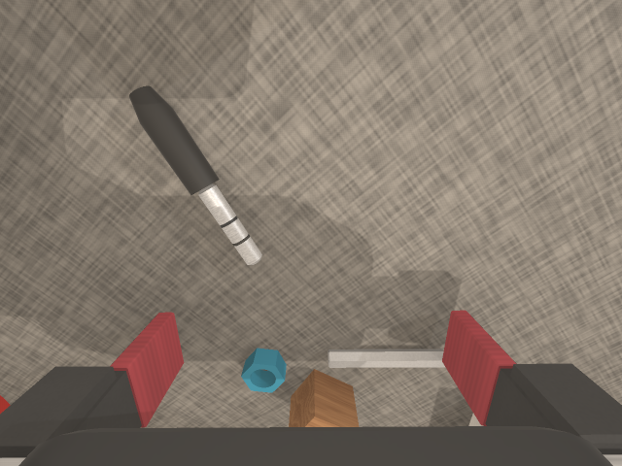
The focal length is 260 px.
The nearer to the camera, of the plug at (190,165) and the nut at (264,377), is the plug.
Out of point (122,154) and the cube at (323,403), closest to the camera is point (122,154).
Between point (227,50) and point (362,331), the one closer to the camera is point (227,50).
Measured in 3D, the distance from the cube at (323,403) to the plug at (190,165) is 10 cm.
Point (201,298) lies at roughly 11 cm from the camera.
The camera sees point (281,289) at a depth of 10 cm.
Taking depth into account, point (122,154) and the nut at (264,377) are 10 cm apart.
